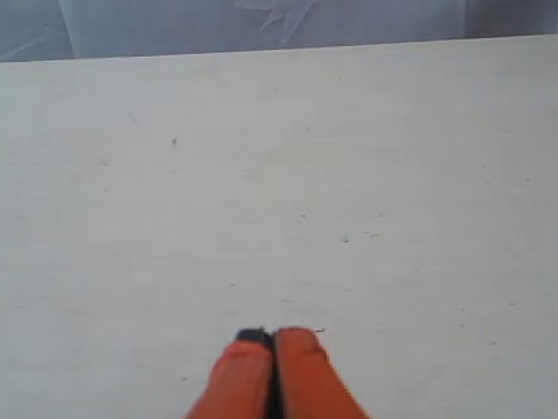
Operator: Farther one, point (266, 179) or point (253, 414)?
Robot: point (266, 179)
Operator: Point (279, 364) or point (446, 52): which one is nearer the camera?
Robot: point (279, 364)
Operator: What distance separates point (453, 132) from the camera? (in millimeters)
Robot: 516
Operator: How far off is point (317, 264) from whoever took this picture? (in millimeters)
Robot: 399
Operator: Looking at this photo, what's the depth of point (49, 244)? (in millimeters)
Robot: 427
